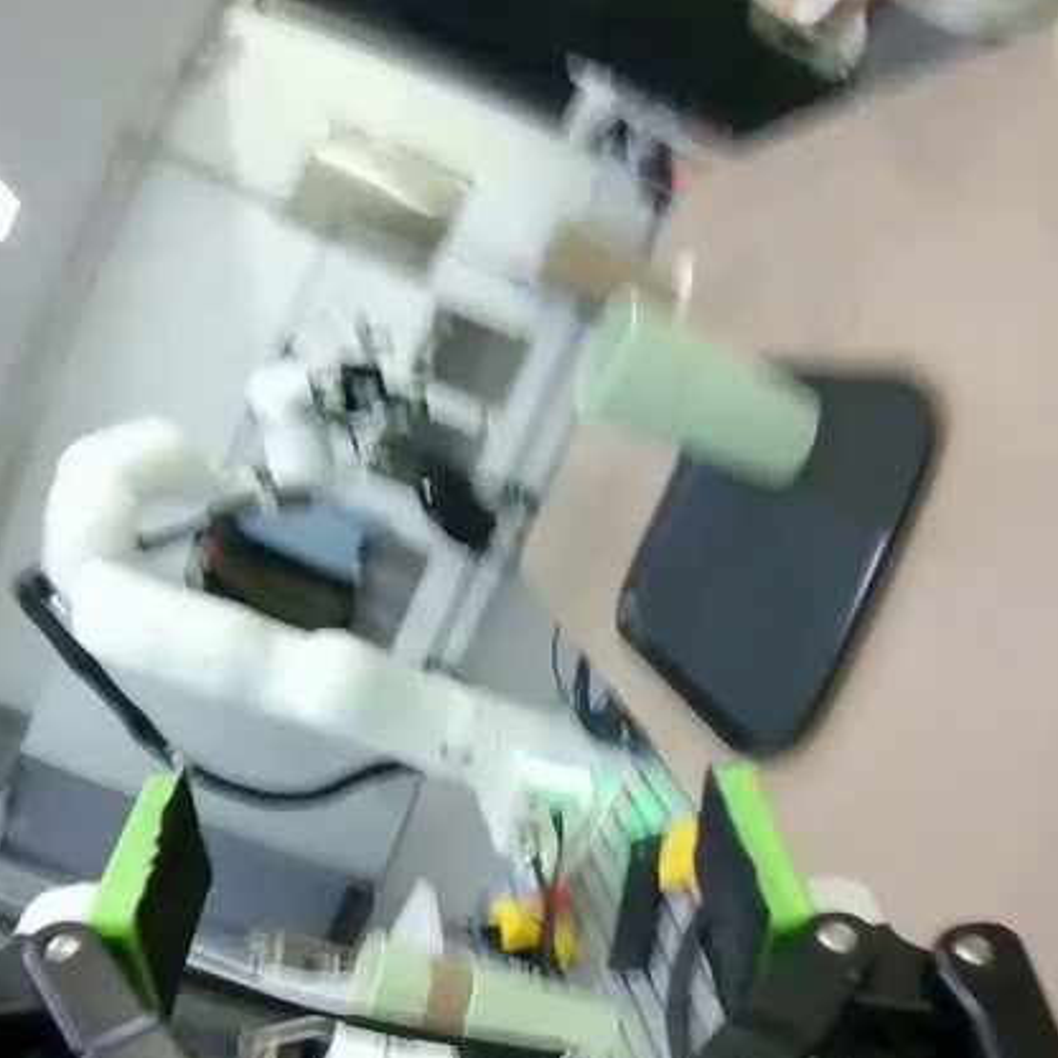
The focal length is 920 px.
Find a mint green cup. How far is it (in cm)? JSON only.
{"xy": [672, 385], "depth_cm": 57.5}
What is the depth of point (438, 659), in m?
4.587
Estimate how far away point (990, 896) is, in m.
0.319
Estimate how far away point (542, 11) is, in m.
2.108
